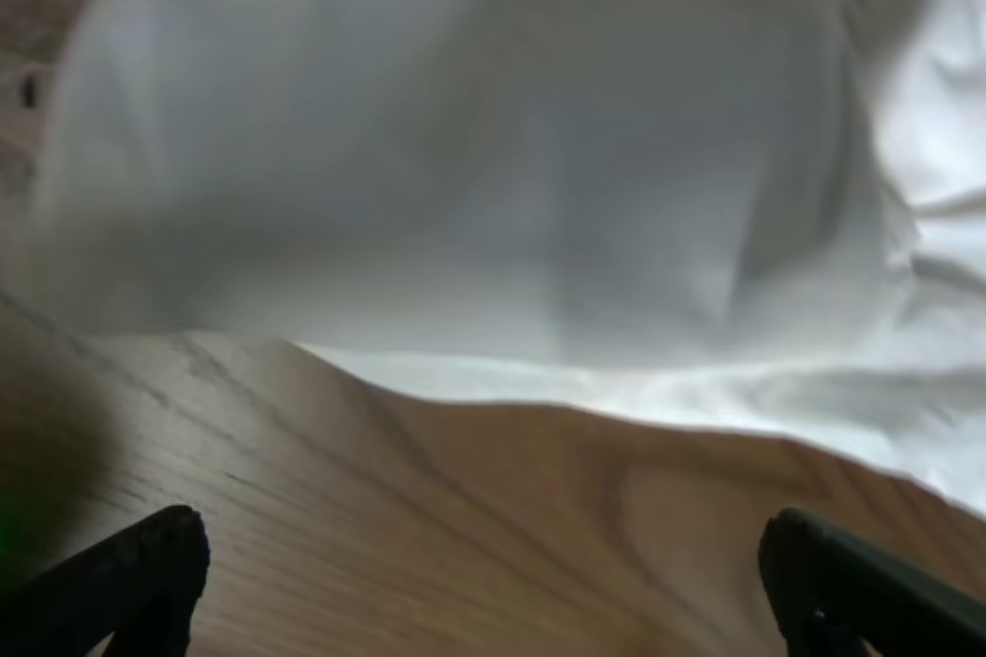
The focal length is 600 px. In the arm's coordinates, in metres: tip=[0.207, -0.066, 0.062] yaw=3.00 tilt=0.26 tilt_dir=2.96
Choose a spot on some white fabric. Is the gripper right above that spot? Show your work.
White fabric: pixel (935, 402)
Going straight down, the gripper lands at: (413, 329)
Gap right in the picture ≈ 0.184 m
Gap up in the picture ≈ -0.042 m
Picture right, in the arm's axes = (cos(yaw), sin(yaw)) = (cos(3.00), sin(3.00)) = (-0.990, 0.141)
Picture up, in the arm's axes = (-sin(yaw), cos(yaw)) = (-0.141, -0.990)
Move = gap right · picture right + gap up · picture up = 0.184 · (-0.990, 0.141) + (-0.042) · (-0.141, -0.990) = (-0.176, 0.068) m
New position = tip + move = (0.207, -0.066) + (-0.176, 0.068) = (0.031, 0.002) m
Length of the move = √((-0.176)² + 0.068²) = 0.189 m
Lined up (within 0.02 m)? 0.189 ≥ 0.02, so no
